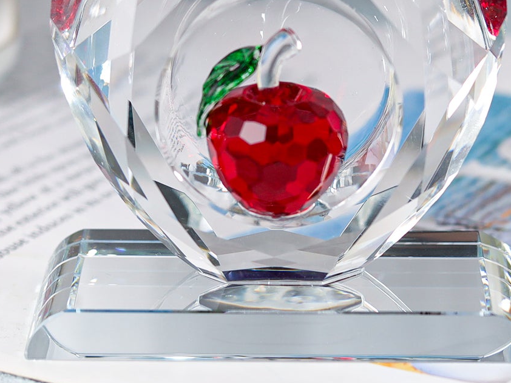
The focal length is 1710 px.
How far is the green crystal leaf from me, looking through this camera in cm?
30.0

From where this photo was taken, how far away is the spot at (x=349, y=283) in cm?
31.6

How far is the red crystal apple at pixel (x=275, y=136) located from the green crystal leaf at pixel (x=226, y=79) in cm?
1.7

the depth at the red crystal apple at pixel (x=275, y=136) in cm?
29.0

